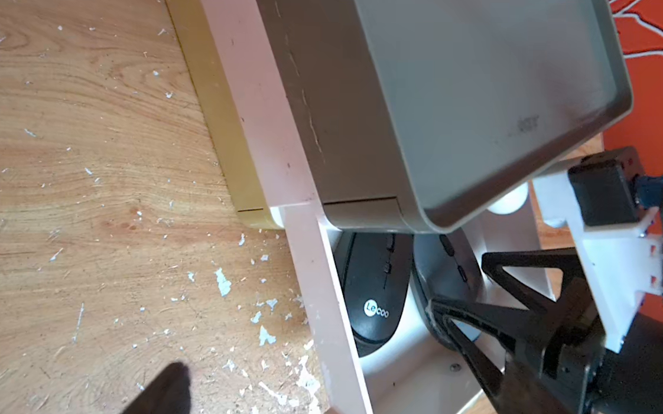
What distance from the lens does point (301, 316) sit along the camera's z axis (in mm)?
359

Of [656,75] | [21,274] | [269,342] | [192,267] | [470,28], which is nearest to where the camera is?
[470,28]

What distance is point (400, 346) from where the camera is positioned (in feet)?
1.083

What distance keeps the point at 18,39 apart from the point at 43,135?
0.199 ft

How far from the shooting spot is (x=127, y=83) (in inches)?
11.41

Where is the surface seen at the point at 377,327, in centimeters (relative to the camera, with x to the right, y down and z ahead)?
(3.1, 7.2, 27.0)

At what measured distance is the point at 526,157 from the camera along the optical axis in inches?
7.40

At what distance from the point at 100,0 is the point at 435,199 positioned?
28.0 cm

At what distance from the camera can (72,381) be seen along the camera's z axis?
10.83 inches

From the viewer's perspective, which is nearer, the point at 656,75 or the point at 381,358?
the point at 381,358

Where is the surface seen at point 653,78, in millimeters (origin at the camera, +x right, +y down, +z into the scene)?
(561, -210, 651)

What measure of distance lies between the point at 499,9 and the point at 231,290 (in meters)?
0.264

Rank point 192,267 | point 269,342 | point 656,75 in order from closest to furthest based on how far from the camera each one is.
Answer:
1. point 192,267
2. point 269,342
3. point 656,75

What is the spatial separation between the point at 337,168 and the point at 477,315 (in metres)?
0.161

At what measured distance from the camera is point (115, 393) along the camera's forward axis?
0.287 meters

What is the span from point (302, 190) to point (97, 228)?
0.532ft

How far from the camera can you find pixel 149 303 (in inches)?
11.73

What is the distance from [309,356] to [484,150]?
0.253m

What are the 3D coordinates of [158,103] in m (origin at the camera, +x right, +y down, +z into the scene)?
(-0.131, -0.075, 0.300)

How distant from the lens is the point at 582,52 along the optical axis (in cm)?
22.0

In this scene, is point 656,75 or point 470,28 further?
point 656,75

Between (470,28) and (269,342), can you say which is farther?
(269,342)

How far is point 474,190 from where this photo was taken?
166 mm
